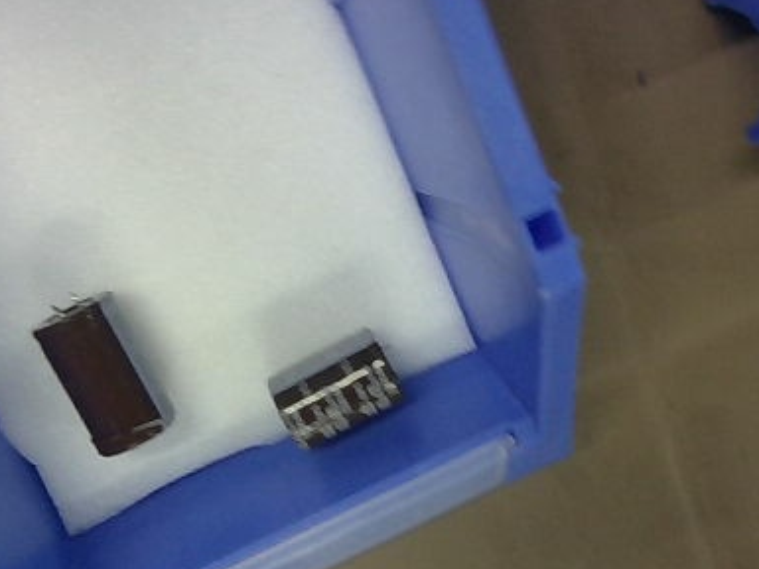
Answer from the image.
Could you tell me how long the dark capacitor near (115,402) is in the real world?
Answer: 6cm.
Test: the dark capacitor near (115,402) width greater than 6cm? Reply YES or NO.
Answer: NO.
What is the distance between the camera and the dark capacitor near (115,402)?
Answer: 32cm.
